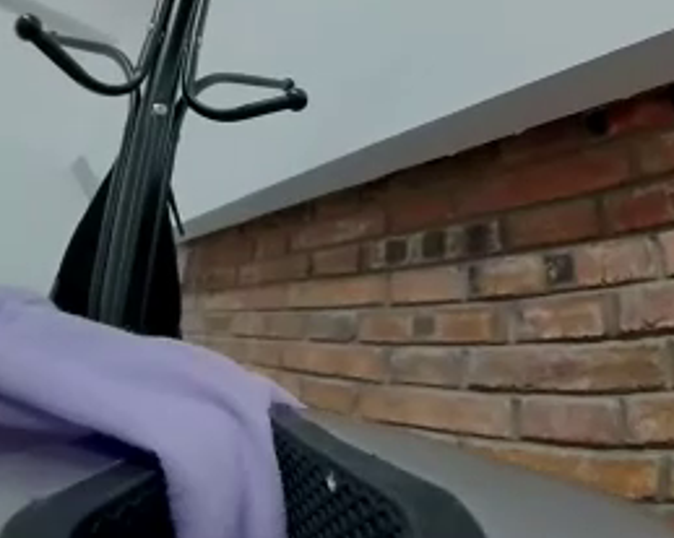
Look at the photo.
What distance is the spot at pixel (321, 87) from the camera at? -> 58.6 centimetres
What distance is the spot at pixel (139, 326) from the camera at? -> 27.6 centimetres
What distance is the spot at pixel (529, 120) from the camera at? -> 44.9 centimetres
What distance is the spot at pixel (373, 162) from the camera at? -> 56.0 centimetres
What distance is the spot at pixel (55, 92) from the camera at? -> 93.8 centimetres
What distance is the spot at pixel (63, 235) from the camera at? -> 95.9 centimetres
